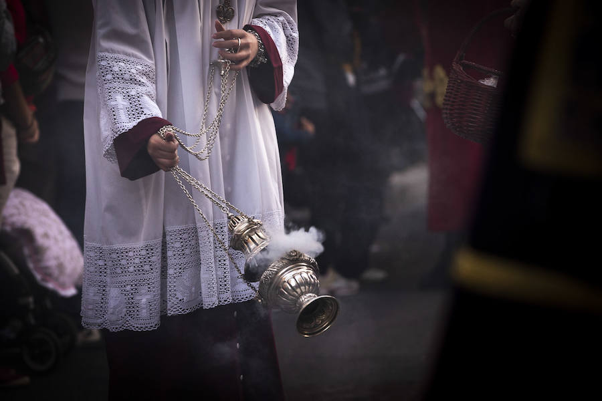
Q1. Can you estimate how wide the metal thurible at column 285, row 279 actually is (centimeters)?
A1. Roughly 17.7 centimeters.

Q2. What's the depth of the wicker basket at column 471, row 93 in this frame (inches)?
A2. Looks like 69.8 inches.

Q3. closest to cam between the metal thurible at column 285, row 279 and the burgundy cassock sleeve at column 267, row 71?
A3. The metal thurible is nearer the lens.

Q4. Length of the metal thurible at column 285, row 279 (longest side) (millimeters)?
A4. My estimate is 399 millimeters.

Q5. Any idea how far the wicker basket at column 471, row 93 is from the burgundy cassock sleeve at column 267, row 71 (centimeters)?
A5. Around 62.6 centimeters, point to point.

